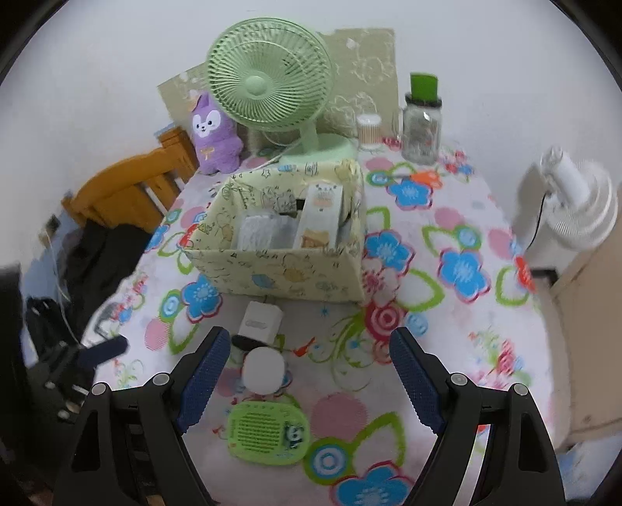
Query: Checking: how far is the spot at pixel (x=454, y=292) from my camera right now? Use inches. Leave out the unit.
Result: 10.3
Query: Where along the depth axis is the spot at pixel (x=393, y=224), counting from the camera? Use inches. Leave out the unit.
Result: 13.4
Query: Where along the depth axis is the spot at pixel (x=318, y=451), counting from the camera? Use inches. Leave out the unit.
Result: 7.5
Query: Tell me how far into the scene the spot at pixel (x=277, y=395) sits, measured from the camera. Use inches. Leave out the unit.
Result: 9.2
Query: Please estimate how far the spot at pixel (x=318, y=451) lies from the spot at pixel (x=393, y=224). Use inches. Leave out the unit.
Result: 12.4
